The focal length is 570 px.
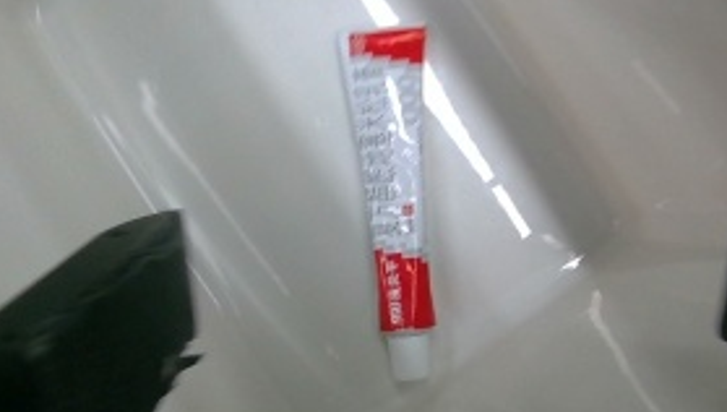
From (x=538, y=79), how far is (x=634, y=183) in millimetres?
55

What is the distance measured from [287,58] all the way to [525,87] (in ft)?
0.308

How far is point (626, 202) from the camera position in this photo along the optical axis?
0.214 metres

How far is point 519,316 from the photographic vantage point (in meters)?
0.213

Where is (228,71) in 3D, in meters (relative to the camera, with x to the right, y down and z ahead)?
(-0.053, -0.053, 0.227)

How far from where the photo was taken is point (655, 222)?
0.206 m

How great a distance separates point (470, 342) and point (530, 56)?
0.114 metres

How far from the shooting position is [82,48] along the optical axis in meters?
0.230

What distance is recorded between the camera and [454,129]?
0.719 feet

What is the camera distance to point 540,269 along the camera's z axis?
214mm

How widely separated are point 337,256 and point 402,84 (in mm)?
71

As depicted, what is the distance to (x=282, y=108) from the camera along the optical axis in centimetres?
22.5

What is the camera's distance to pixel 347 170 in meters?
0.222

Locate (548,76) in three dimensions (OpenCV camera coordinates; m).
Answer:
(0.073, -0.051, 0.217)

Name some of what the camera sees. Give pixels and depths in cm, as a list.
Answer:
- red-and-white tube (392, 207): 21.6 cm
